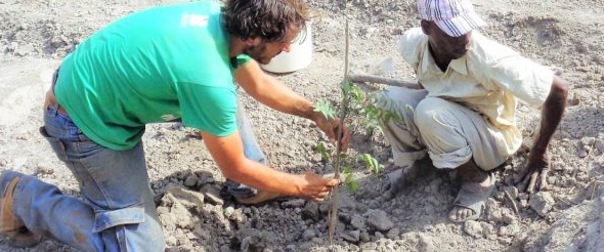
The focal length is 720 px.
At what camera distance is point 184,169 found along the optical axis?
360 centimetres

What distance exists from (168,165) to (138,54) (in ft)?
4.00

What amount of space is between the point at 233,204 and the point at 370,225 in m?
0.67

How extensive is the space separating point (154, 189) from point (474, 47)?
166 centimetres

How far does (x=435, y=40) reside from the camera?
2.79m

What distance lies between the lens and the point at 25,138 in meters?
3.92

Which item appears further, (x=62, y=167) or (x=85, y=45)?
(x=62, y=167)

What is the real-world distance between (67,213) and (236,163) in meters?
0.81

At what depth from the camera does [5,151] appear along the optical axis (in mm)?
3829

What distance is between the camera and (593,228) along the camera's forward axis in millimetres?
2193

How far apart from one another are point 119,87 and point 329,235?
41.3 inches

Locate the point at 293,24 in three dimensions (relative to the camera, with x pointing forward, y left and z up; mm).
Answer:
(2455, 28, 348)

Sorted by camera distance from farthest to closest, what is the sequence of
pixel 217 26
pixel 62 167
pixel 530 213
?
pixel 62 167 → pixel 530 213 → pixel 217 26

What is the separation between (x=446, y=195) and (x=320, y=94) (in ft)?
3.80

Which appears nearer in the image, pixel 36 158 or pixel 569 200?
pixel 569 200

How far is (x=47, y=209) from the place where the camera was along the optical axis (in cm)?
293

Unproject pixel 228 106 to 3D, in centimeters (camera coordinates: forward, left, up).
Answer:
(242, 24, 7)

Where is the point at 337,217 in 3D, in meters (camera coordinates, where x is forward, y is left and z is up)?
(3.14, -0.16, -0.40)

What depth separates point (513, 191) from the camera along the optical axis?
310cm

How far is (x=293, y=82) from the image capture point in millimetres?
4264

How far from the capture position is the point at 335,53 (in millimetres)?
4667

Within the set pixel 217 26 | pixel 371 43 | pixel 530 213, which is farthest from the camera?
pixel 371 43
